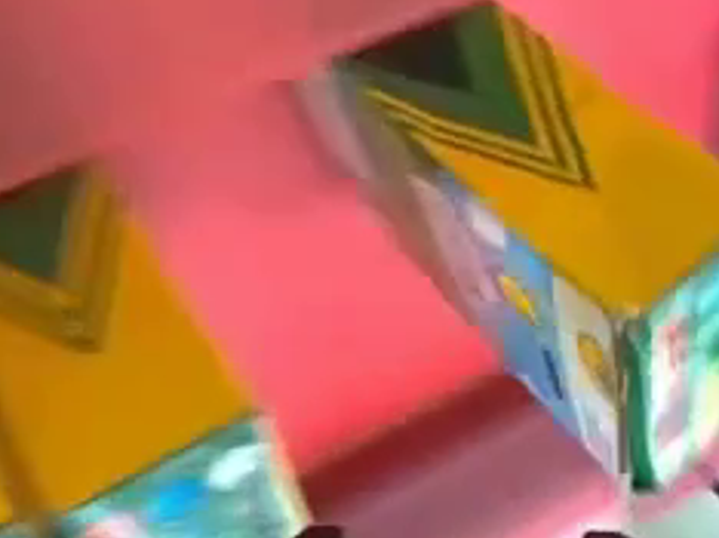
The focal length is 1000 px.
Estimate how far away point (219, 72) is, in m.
0.127
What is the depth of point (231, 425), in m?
0.115
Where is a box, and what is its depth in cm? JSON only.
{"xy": [585, 232], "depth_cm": 12.7}
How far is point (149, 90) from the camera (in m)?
0.126
